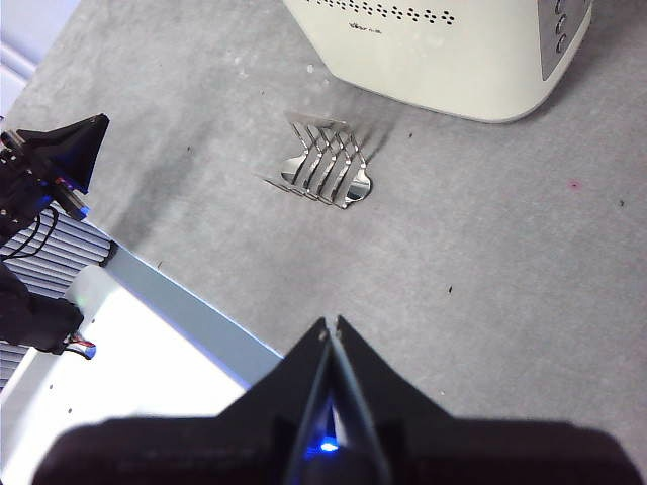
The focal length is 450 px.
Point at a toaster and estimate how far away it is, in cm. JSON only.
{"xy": [455, 41], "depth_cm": 32.9}
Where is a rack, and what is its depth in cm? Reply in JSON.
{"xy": [326, 165], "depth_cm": 49.8}
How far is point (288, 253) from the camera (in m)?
0.483
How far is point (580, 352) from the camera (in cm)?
33.9
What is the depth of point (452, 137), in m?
0.444
